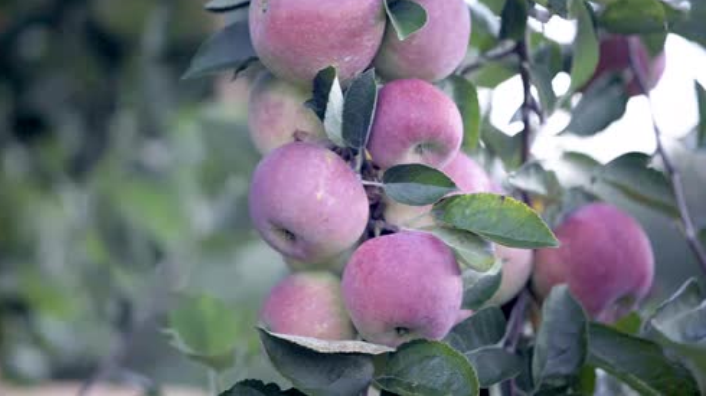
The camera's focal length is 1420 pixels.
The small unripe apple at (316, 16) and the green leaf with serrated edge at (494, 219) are 139mm apart.
